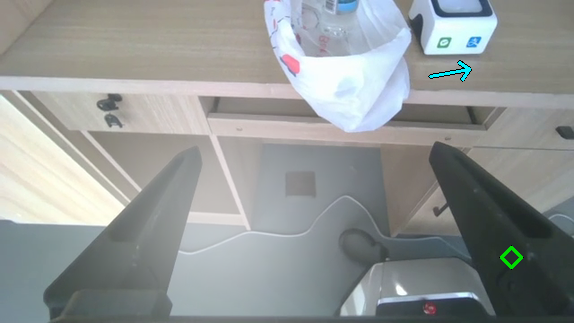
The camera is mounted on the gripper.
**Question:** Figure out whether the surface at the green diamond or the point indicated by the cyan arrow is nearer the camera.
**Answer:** the surface at the green diamond

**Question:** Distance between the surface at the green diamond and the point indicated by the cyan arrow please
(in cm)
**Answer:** 46.4 cm

